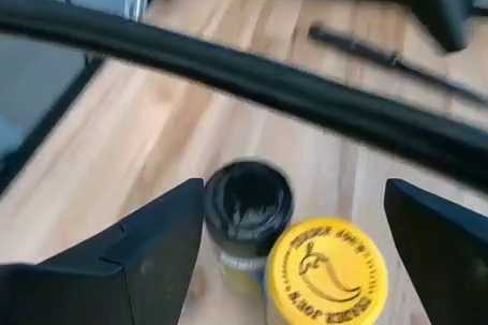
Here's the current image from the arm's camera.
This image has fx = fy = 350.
An arrow in the image starts at the black-lidded jar and ends at the yellow lid. Ignoring vertical movement, which way does it point, right or left?
Answer: right
Turn the picture upside down. Is the black-lidded jar now to the left or right of the yellow lid?
Answer: right
